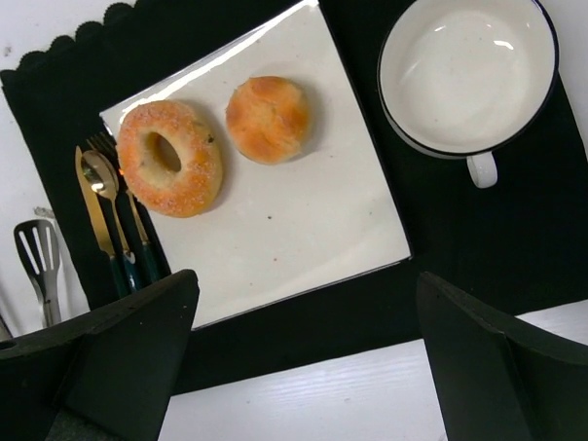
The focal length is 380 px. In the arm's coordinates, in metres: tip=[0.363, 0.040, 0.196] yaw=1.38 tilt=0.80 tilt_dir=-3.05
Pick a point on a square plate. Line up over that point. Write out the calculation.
Square plate: pixel (308, 223)
Spot straight below the gripper: (369, 234)
Offset right in the image ≈ -0.051 m
Offset up in the image ≈ 0.007 m
Image right, in the arm's axes = (cos(yaw), sin(yaw)) = (cos(1.38), sin(1.38)) = (0.190, 0.982)
Image up, in the arm's axes = (-sin(yaw), cos(yaw)) = (-0.982, 0.190)
Move = offset right * image right + offset up * image up = -0.051 * (0.190, 0.982) + 0.007 * (-0.982, 0.190) = (-0.017, -0.049) m
Target = tip + move = (0.363, 0.040) + (-0.017, -0.049) = (0.346, -0.009) m
Length of the move = sqrt((-0.017)^2 + (-0.049)^2) = 0.052 m
Lined up before moving (within 0.02 m)? 0.052 >= 0.02, so no
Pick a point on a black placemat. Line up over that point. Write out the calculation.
Black placemat: pixel (527, 243)
Spot straight below the gripper: (369, 234)
Offset right in the image ≈ 0.116 m
Offset up in the image ≈ -0.004 m
Image right, in the arm's axes = (cos(yaw), sin(yaw)) = (cos(1.38), sin(1.38)) = (0.190, 0.982)
Image up, in the arm's axes = (-sin(yaw), cos(yaw)) = (-0.982, 0.190)
Move = offset right * image right + offset up * image up = 0.116 * (0.190, 0.982) + (-0.004) * (-0.982, 0.190) = (0.026, 0.113) m
Target = tip + move = (0.363, 0.040) + (0.026, 0.113) = (0.389, 0.153) m
Length of the move = sqrt(0.026^2 + 0.113^2) = 0.116 m
Lined up before moving (within 0.02 m)? 0.116 >= 0.02, so no
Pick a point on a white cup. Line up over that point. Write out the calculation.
White cup: pixel (468, 67)
Spot straight below the gripper: (369, 234)
Offset right in the image ≈ 0.070 m
Offset up in the image ≈ 0.123 m
Image right, in the arm's axes = (cos(yaw), sin(yaw)) = (cos(1.38), sin(1.38)) = (0.190, 0.982)
Image up, in the arm's axes = (-sin(yaw), cos(yaw)) = (-0.982, 0.190)
Move = offset right * image right + offset up * image up = 0.070 * (0.190, 0.982) + 0.123 * (-0.982, 0.190) = (-0.107, 0.092) m
Target = tip + move = (0.363, 0.040) + (-0.107, 0.092) = (0.256, 0.132) m
Length of the move = sqrt((-0.107)^2 + 0.092^2) = 0.141 m
Lined up before moving (within 0.02 m)? 0.141 >= 0.02, so no
